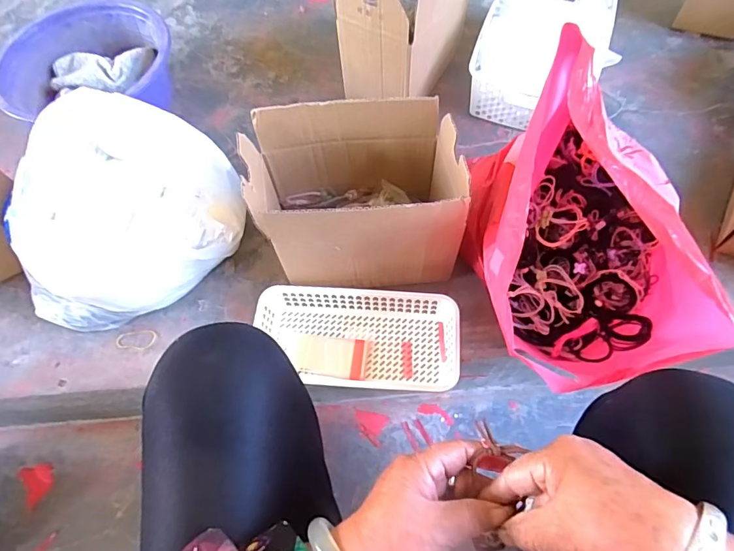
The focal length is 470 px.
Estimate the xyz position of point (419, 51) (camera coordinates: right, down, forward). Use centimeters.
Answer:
(7.8, -33.3, 69.5)

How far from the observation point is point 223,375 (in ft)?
1.168

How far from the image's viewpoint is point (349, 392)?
0.786m

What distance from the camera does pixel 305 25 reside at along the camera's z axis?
941mm

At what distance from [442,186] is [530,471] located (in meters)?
0.410

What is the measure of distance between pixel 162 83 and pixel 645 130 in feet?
2.695

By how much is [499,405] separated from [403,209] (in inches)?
17.69

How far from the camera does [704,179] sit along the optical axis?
74.4 cm

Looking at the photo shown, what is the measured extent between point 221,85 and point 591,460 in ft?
2.828

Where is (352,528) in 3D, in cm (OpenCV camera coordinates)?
(-0.9, 15.7, 29.1)

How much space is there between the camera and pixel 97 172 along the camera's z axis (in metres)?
0.653

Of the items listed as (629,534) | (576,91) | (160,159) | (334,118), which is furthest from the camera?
(160,159)

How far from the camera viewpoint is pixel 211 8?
98.2 cm

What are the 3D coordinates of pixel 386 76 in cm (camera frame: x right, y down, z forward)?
(3.2, -31.7, 74.7)

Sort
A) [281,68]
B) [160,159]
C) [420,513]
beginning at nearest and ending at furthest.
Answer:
1. [420,513]
2. [160,159]
3. [281,68]

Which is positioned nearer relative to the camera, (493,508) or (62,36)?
(493,508)

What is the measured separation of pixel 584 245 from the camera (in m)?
0.588

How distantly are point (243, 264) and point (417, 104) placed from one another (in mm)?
351

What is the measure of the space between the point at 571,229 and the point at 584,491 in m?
0.397

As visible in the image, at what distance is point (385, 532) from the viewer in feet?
0.912

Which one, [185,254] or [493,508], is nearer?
[493,508]

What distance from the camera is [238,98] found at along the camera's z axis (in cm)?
86.0

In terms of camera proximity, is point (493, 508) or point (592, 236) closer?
point (493, 508)
